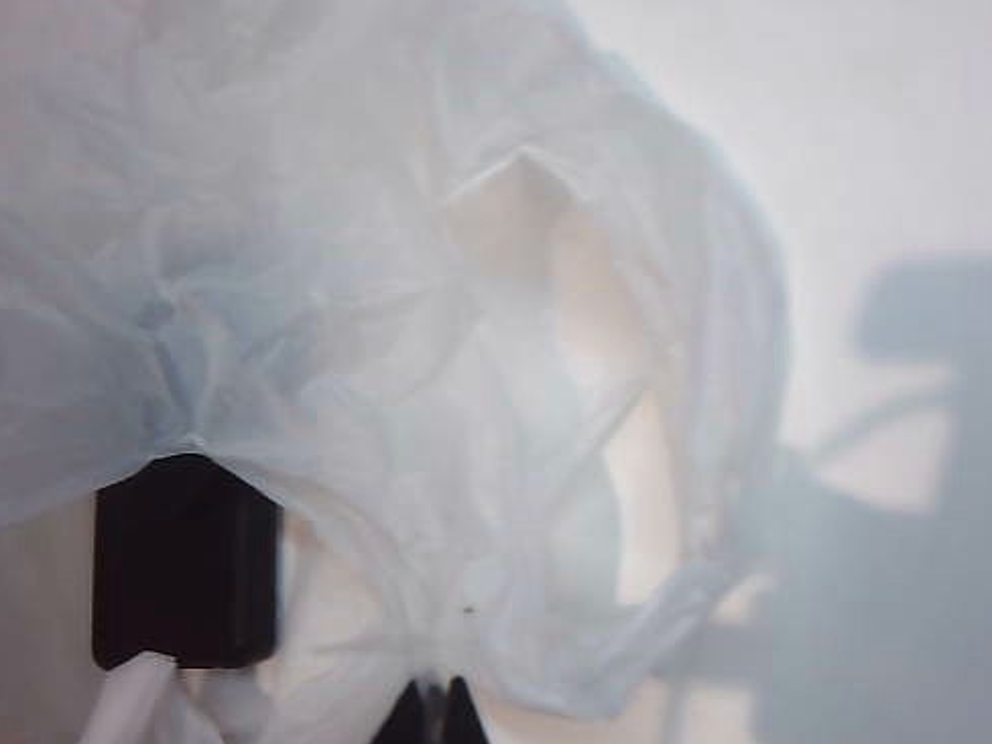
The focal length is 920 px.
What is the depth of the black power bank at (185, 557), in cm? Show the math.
Actual span ≈ 6.7 cm
Edge pixels: (183, 665), (188, 456)
Span in pixels = √((188 - 183)² + (665 - 456)²) = 209 px
Distance = focal length × actual span / span in pixels = 920 × 6.7 / 209 = 29.5 cm
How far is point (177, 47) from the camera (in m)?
0.29
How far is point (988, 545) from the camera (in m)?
0.23
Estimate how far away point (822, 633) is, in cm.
24.0
